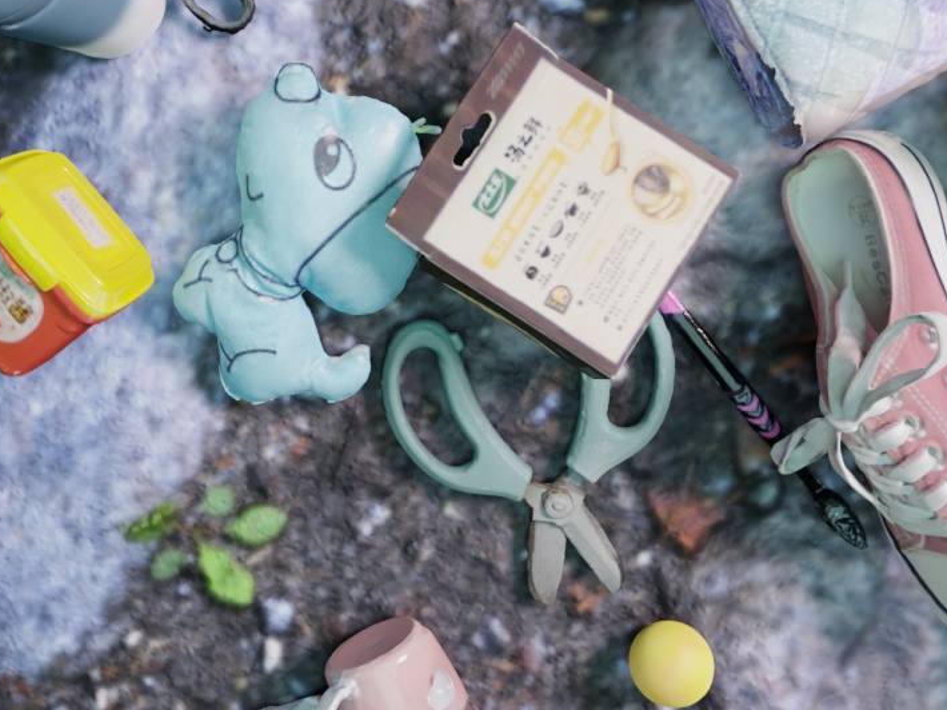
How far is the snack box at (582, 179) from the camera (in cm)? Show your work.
Edges: (441, 131), (672, 284)
Physical size across the view ≈ 12.8 cm
Size in pixels = √((672 − 441)² + (284 − 131)²) = 277 px
Focal length ≈ 1220 px
Distance from the camera = focal length × physical size ÷ size in pixels = 1220 × 12.8 ÷ 277 = 56.4 cm
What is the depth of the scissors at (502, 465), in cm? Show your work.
Edges: (381, 391), (673, 391)
Physical size across the view ≈ 14.5 cm
Size in pixels = 673 − 381 = 292 px
Distance from the camera = focal length × physical size ÷ size in pixels = 1220 × 14.5 ÷ 292 = 60.6 cm
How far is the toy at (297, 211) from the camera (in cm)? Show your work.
Edges: (364, 96), (239, 401)
Physical size across the view ≈ 16.0 cm
Size in pixels = √((364 − 239)² + (401 − 96)²) = 330 px
Distance from the camera = focal length × physical size ÷ size in pixels = 1220 × 16.0 ÷ 330 = 59.2 cm
